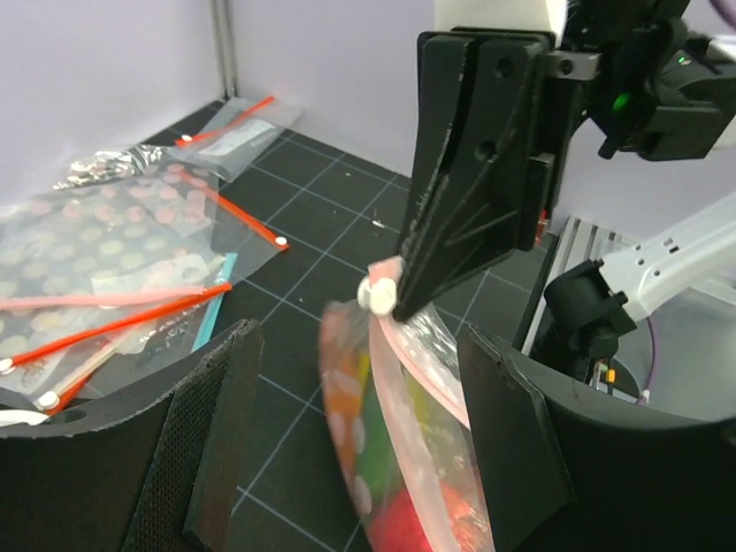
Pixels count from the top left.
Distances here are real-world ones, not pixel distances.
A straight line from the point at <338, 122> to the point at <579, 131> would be 43 centimetres long.
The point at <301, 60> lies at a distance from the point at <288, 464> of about 70 centimetres.
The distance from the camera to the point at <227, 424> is 11 centimetres.
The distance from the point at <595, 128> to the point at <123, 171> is 73 centimetres.
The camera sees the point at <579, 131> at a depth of 68 centimetres.
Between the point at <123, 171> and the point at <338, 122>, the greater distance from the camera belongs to the point at <338, 122>.
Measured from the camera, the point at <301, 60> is 83 centimetres away.
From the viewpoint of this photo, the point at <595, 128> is 67 centimetres away.
